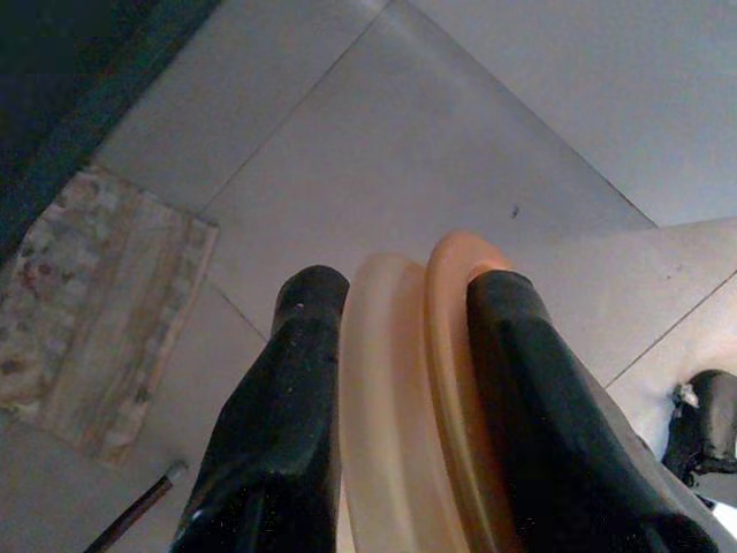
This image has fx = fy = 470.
What's the camera's distance to the patterned mat at x=93, y=311?
Answer: ~72.5 cm.
what is distance of the surface at x=498, y=463 to the camera
Answer: ~6.3 cm.
Is the surface at x=230, y=333 located more distant from the camera compared to the surface at x=624, y=227?
Answer: Yes.
Find the distance between the surface at x=158, y=343 and the camera.
Answer: ~71.8 cm.
what is distance of the surface at x=97, y=305 to the camera
Answer: ~72.4 cm.
Quick one: depth of the surface at x=97, y=358?
Answer: ~72.6 cm.
